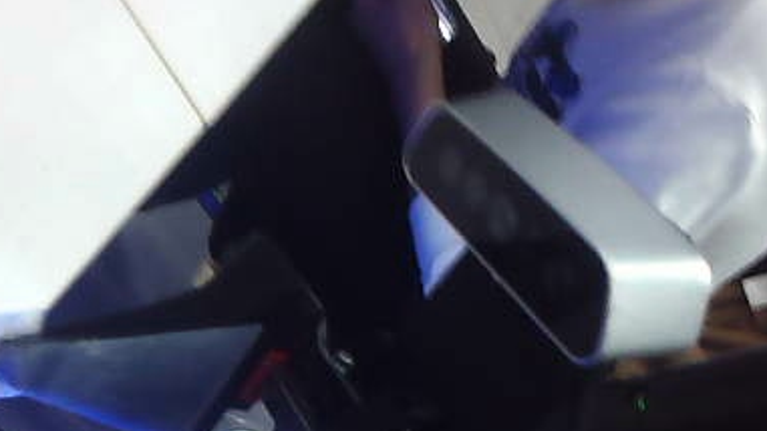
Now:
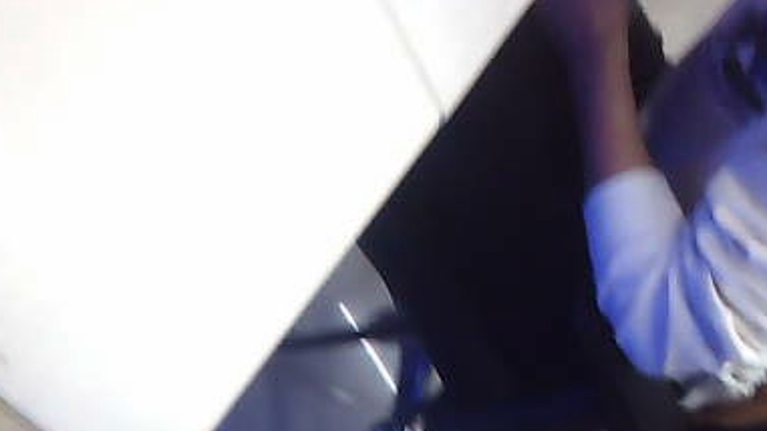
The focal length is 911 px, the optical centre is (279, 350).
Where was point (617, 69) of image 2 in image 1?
[433, 84]
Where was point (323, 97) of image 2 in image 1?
[73, 106]
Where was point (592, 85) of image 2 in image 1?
[412, 100]
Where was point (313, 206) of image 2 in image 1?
[64, 207]
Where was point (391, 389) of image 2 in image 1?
hidden
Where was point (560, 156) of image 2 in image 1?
[390, 167]
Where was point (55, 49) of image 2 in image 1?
out of view
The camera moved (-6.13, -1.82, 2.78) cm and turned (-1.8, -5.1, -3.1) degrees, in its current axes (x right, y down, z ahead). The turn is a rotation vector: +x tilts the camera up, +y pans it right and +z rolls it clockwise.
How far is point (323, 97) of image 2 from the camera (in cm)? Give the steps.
Match in image 1: (73, 106)
Lens distortion: small
With the camera's turn undone = (73, 106) rotated by (1.8, 5.1, 3.1) degrees = (169, 70)
Parallax in x = 169 - 323 = -154 px
Pixels from centre = 169 - 279 = -110 px
Depth = (focal length * move right - pixels from centre * move ahead) / parallax = (911 * (-6.13) - (-110) * 2.78) / (-154) = (-5584.43 - (-305.8)) / (-154) = -5278.63 / (-154) = 34.3 cm
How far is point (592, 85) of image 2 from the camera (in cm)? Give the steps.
Match in image 1: (412, 100)
Lens distortion: small
With the camera's turn undone = (412, 100) rotated by (1.8, 5.1, 3.1) degrees = (512, 74)
Parallax in x = 512 - 592 = -80 px
Pixels from centre = 512 - 279 = 233 px
Depth = (focal length * move right - pixels from centre * move ahead) / parallax = (911 * (-6.13) - 233 * 2.78) / (-80) = (-5584.43 - 647.74) / (-80) = -6232.17 / (-80) = 77.9 cm
